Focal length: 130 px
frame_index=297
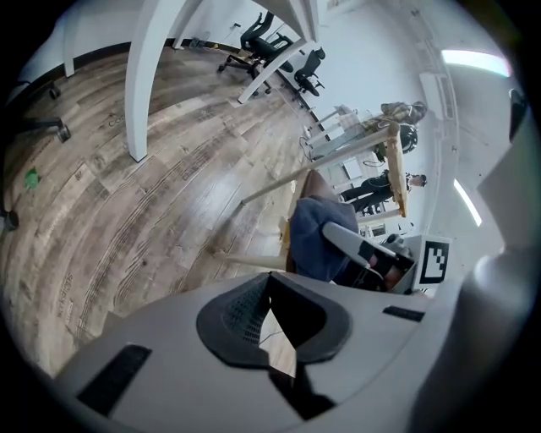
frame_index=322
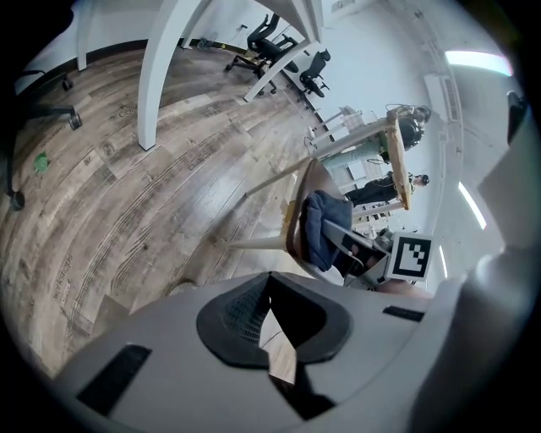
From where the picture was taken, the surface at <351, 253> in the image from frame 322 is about 0.180 metres away.
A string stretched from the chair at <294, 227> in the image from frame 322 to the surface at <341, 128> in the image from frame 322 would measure 1.811 metres.
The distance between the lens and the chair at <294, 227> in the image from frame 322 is 0.220 metres.
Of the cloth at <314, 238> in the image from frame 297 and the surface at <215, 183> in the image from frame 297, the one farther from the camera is the surface at <215, 183> in the image from frame 297.
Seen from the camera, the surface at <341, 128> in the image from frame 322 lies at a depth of 1.336 metres.
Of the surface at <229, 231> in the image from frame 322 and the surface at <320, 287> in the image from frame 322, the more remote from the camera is the surface at <229, 231> in the image from frame 322.
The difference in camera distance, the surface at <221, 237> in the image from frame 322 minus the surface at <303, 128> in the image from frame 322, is -1.126 metres.
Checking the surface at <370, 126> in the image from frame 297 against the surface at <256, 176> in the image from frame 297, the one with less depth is the surface at <256, 176> in the image from frame 297.
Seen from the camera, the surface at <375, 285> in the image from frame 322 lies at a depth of 0.137 metres.
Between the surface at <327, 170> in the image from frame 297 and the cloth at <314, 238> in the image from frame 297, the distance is 2.229 metres.
